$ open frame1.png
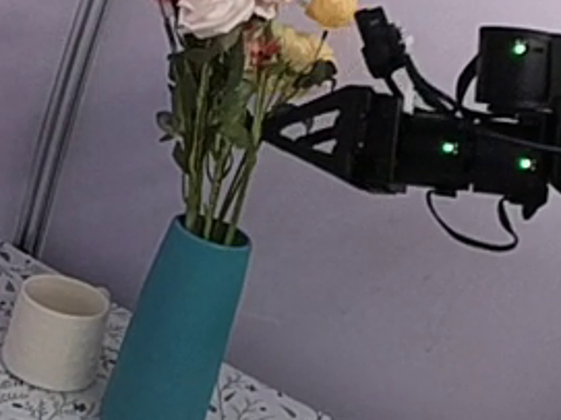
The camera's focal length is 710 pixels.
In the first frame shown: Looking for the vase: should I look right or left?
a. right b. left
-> b
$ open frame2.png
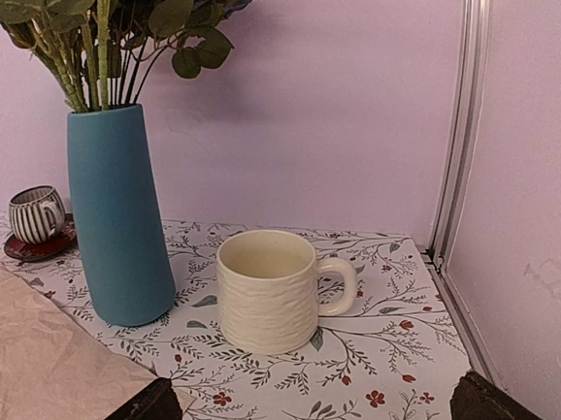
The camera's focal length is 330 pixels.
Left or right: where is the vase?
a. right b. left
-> b
